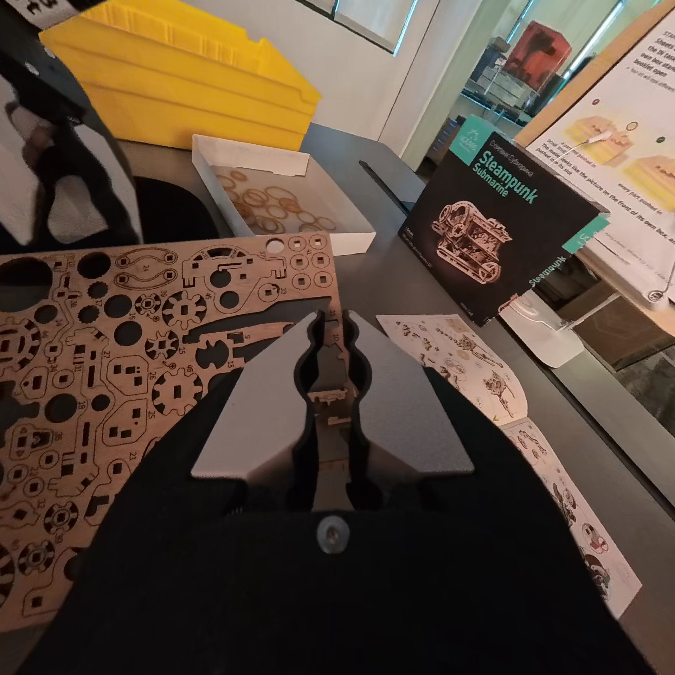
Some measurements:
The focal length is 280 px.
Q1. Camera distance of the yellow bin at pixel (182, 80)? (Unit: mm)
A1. 307 mm

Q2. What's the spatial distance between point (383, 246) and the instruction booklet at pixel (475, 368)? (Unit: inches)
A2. 8.7 in

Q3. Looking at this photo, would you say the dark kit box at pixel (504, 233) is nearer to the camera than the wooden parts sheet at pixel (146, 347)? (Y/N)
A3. N

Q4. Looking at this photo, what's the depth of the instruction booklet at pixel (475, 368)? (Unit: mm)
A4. 308 mm

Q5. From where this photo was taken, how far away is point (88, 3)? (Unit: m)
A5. 0.166 m

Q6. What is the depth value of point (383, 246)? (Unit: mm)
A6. 423 mm

